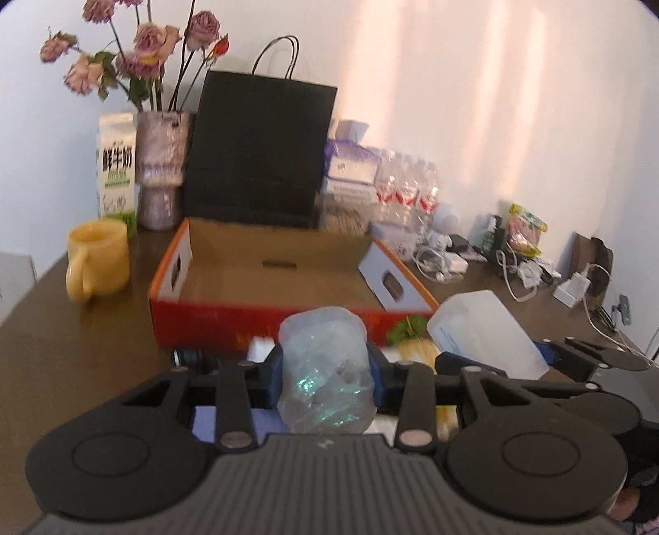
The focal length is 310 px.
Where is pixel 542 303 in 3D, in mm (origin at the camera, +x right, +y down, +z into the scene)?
(552, 73, 647)

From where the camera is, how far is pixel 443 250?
0.793m

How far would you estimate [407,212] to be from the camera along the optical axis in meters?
0.723

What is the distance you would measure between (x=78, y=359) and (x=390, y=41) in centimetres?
82.7

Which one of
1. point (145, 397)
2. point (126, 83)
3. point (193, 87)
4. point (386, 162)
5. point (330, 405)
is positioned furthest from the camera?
point (386, 162)

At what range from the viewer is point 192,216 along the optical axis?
1.858 feet

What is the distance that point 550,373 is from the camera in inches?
15.13

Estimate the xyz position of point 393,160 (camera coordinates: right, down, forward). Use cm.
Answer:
(15.6, -27.0, 68.1)

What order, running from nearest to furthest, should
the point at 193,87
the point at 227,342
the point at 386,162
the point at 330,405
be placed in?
the point at 330,405 < the point at 227,342 < the point at 193,87 < the point at 386,162

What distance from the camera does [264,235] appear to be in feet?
1.625

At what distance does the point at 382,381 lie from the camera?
10.4 centimetres

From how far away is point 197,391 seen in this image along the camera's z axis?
0.294 ft

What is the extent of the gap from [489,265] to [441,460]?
86.8cm

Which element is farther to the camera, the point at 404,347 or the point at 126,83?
the point at 126,83

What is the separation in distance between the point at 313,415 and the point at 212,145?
0.543 meters

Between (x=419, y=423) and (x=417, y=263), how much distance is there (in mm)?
622

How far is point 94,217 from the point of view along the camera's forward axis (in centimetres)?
60.6

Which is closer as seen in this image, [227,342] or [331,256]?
[227,342]

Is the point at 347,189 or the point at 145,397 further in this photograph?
the point at 347,189

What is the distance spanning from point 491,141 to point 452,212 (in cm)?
25.8

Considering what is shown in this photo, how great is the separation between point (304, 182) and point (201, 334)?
14.98 inches

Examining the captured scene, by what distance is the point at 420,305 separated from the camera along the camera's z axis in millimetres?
394

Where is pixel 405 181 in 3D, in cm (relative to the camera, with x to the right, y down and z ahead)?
(19.0, -22.6, 70.5)
